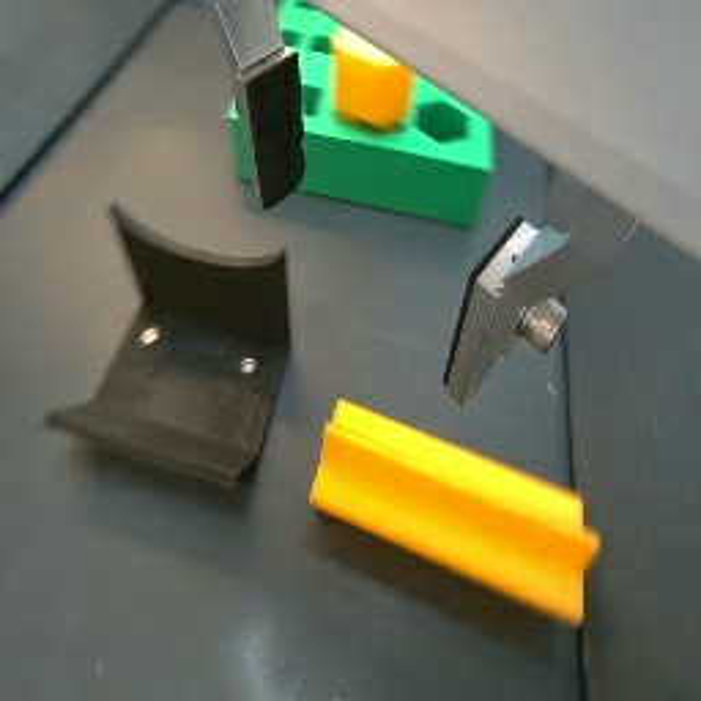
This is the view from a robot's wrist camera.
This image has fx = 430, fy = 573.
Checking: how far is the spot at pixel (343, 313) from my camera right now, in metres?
Close to 0.343m.

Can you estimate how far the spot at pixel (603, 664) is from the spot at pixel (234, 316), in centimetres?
I'd say 27.6cm.

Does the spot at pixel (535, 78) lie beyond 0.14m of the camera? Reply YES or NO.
NO

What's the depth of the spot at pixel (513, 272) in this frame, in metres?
Depth: 0.104m.

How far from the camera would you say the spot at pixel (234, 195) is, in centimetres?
The depth is 40.0cm.

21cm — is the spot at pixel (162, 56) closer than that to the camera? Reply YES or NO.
NO

